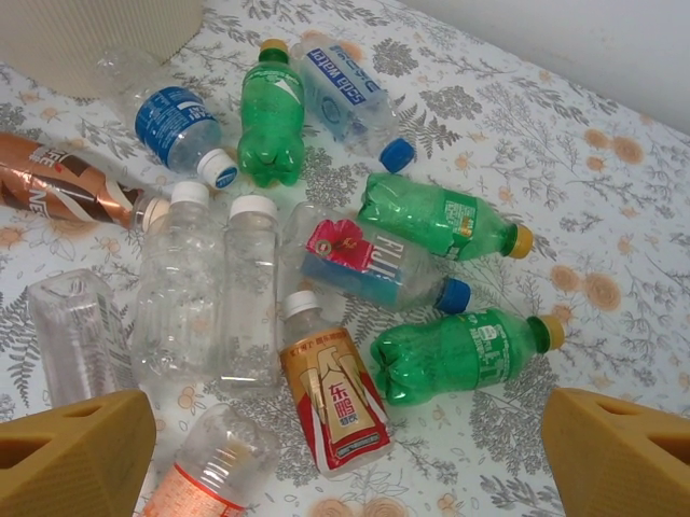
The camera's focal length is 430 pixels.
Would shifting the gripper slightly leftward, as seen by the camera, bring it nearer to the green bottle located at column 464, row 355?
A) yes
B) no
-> B)
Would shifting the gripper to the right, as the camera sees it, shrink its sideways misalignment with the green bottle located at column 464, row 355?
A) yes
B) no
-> A)
